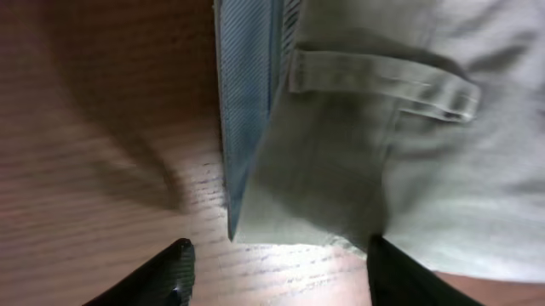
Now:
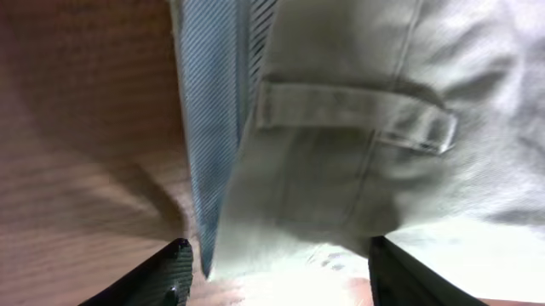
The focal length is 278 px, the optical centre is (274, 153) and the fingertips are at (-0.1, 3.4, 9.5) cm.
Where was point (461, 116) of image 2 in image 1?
[484, 87]
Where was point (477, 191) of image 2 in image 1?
[498, 160]
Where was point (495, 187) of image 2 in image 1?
[515, 156]
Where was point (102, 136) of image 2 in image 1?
[127, 108]
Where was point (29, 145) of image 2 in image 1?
[56, 115]
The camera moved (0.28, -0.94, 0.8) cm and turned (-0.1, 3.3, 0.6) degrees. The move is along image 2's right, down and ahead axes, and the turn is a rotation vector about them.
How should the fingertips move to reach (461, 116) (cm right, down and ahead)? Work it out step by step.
Match in image 1: (484, 87)
Lens distortion: small
Without the rotation = (484, 87) rotated by (0.1, -3.3, -0.6) degrees = (459, 87)
Shift in y = 87 - 116 = -29 px
Pixels from centre = 87 - 153 = -66 px
Depth = (focal length * move down - pixels from centre * move ahead) / shift = (278 * (-0.94) - (-66) * 0.8) / (-29) = (-261.32 - (-52.8)) / (-29) = -208.52 / (-29) = 7.2 cm
Right of the camera = (x - centre x) * depth / focal length = (461 - 274) * 7.2 / 278 = 4.8 cm
Down from the camera = (y - centre y) * depth / focal length = (116 - 153) * 7.2 / 278 = -1.0 cm
From the fingertips = (right, down, depth) - fingertips = (4.8, -1.0, 7.2) - (-0.1, 3.4, 9.5) = (4.9, -4.4, -2.3) cm
Between the fingers? no
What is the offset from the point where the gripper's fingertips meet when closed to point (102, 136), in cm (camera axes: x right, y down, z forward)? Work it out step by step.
Match in image 1: (127, 108)
Lens distortion: small
Without the rotation = (127, 108) rotated by (0.1, -3.3, -0.6) degrees = (105, 108)
Shift in y = 108 - 136 = -28 px
Pixels from centre = 108 - 153 = -45 px
Depth = (focal length * move down - pixels from centre * move ahead) / shift = (278 * (-0.94) - (-45) * 0.8) / (-28) = (-261.32 - (-36)) / (-28) = -225.32 / (-28) = 8.0 cm
Right of the camera = (x - centre x) * depth / focal length = (102 - 274) * 8.0 / 278 = -4.9 cm
Down from the camera = (y - centre y) * depth / focal length = (136 - 153) * 8.0 / 278 = -0.5 cm
From the fingertips = (right, down, depth) - fingertips = (-4.9, -0.5, 8.0) - (-0.1, 3.4, 9.5) = (-4.8, -3.9, -1.5) cm
Between the fingers? no
